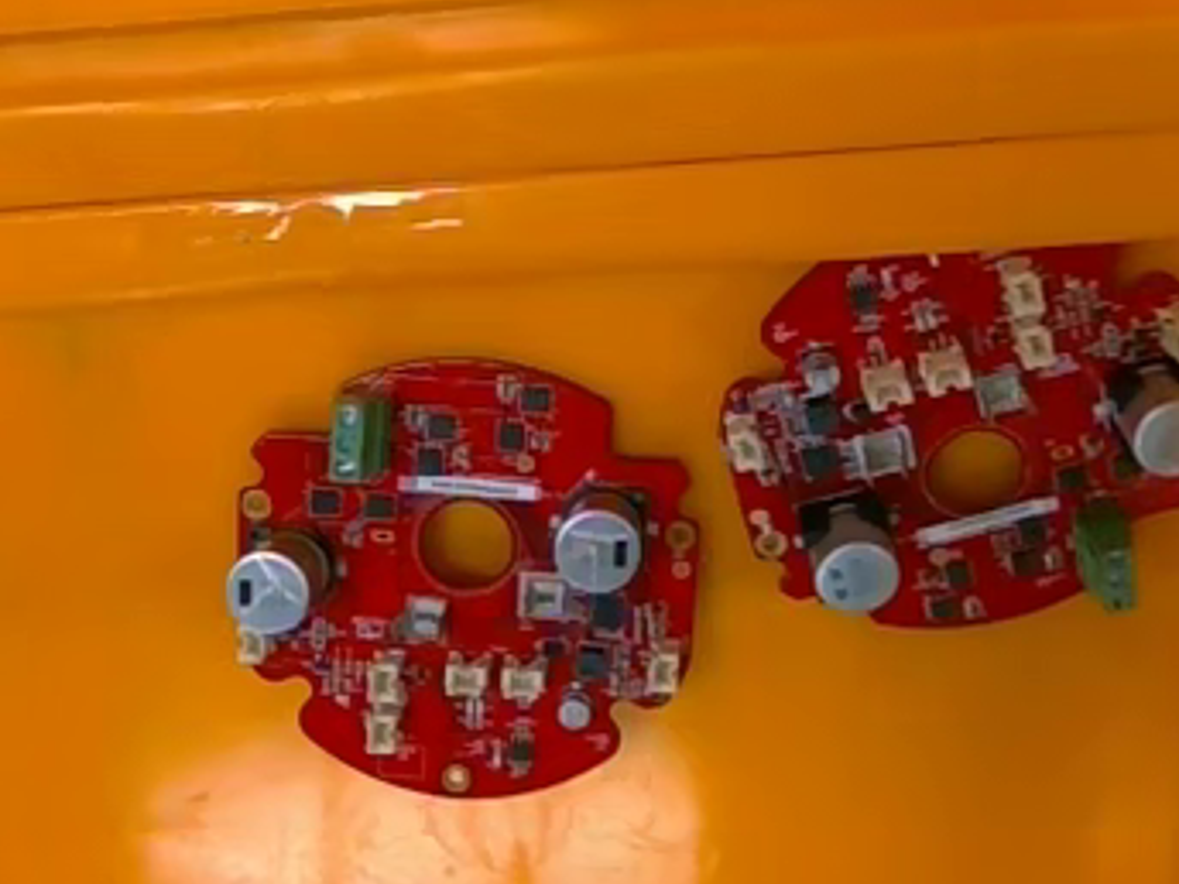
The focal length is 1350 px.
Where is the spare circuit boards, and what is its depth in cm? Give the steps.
Location: (467, 570)
Opposite edges: (239, 562), (694, 595)
Size in the image = sqrt((694 - 239)^2 + (595 - 562)^2) = 456 px
Actual size: about 8.7 cm
Distance from the camera = focal length * actual size / size in the image = 1350 * 8.7 / 456 = 25.8 cm
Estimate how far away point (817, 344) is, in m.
0.246
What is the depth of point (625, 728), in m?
0.287
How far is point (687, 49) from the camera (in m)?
0.183
